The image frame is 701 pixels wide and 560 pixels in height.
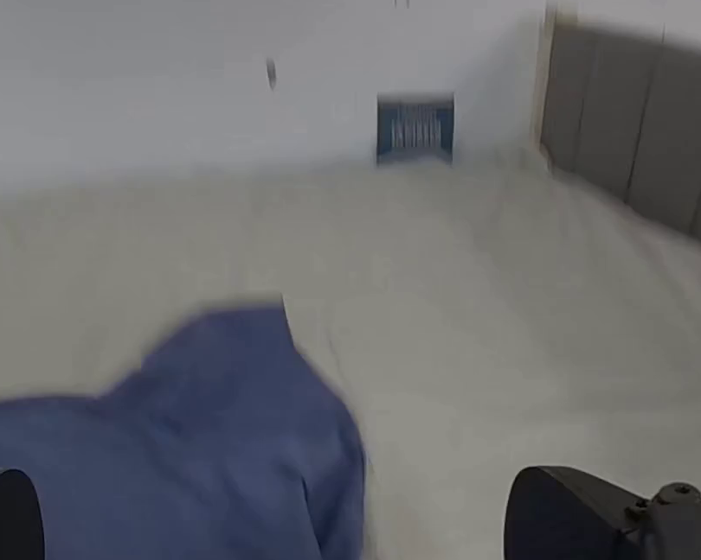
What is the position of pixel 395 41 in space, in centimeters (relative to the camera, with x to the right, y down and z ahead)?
(10.6, -49.6, 94.8)

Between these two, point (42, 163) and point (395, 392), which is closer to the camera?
point (395, 392)

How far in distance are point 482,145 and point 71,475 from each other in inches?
41.97

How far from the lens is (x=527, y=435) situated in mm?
397

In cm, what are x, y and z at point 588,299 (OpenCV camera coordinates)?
(28.7, 2.6, 55.5)

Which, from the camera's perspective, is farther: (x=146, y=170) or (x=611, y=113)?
(x=146, y=170)

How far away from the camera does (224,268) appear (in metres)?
0.60

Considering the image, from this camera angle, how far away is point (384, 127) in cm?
104.3

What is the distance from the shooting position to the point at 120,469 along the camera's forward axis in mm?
339

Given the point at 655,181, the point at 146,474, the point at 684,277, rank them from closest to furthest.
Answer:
the point at 146,474
the point at 684,277
the point at 655,181

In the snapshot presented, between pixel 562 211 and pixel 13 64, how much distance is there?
108.7 centimetres

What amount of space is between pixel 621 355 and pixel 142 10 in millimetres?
971

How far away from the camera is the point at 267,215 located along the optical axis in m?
0.75

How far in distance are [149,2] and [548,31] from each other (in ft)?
2.74

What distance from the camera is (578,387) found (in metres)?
0.44

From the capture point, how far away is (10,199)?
0.80m

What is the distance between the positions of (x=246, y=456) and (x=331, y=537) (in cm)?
9.2

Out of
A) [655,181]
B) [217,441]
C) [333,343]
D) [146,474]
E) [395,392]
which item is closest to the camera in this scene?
[146,474]

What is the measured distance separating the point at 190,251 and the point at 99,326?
18.7 cm

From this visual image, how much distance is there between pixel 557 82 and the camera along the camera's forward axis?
92.3 centimetres

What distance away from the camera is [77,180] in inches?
37.07

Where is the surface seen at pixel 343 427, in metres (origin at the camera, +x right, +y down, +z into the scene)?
(-0.004, 0.119, 0.388)

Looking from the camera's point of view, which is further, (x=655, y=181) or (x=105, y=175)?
(x=105, y=175)
